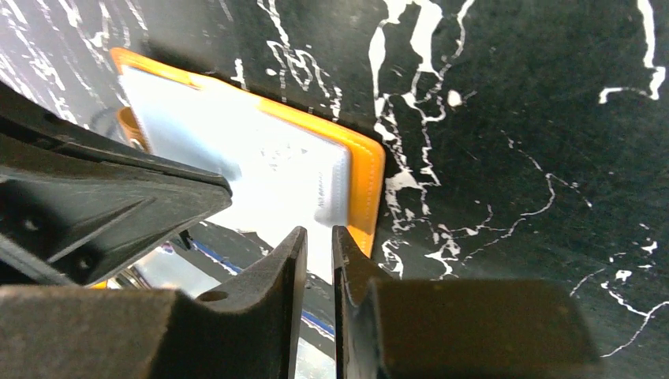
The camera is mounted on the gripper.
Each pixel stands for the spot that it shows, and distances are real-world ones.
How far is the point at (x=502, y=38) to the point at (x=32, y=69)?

38.4 centimetres

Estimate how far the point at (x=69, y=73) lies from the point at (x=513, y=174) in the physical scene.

31.0 centimetres

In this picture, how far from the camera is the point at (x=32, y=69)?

30.0 centimetres

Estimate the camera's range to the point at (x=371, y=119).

12.0 centimetres

